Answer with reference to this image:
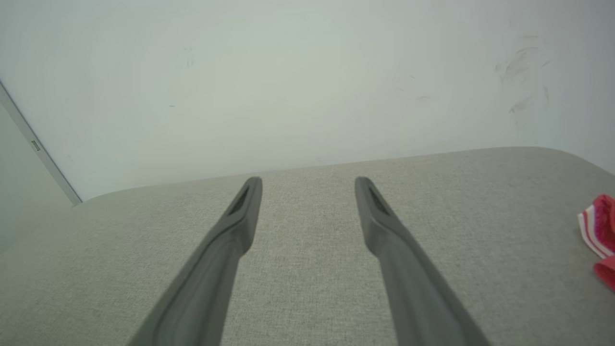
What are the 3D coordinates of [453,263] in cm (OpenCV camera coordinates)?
(14.0, 8.9, 21.6)

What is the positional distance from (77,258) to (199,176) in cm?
41.4

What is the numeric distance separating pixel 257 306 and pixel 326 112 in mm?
468

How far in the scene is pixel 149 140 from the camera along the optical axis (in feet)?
2.346

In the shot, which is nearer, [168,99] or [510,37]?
[510,37]

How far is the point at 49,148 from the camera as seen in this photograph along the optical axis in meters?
0.812

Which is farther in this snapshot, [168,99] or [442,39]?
[168,99]

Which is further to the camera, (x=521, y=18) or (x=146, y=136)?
(x=146, y=136)

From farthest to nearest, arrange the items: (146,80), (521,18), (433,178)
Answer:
(146,80) > (521,18) > (433,178)

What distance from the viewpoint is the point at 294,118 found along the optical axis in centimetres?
60.7

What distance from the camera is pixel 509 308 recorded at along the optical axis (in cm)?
17.4

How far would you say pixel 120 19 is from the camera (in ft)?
1.885

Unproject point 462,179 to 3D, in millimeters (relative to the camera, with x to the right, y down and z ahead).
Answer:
(226, 15, 331)

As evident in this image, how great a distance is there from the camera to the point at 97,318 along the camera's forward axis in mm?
239

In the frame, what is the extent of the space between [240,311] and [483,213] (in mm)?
282

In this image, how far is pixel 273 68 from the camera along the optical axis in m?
0.563

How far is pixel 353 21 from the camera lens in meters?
0.494

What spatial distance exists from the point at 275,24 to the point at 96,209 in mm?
572

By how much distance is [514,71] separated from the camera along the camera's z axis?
47.9 cm

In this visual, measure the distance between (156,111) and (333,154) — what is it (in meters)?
0.519

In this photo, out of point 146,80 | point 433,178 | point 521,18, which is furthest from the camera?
point 146,80

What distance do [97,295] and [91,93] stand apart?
26.94 inches

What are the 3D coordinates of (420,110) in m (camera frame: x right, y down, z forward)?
(0.271, -0.139, 0.547)
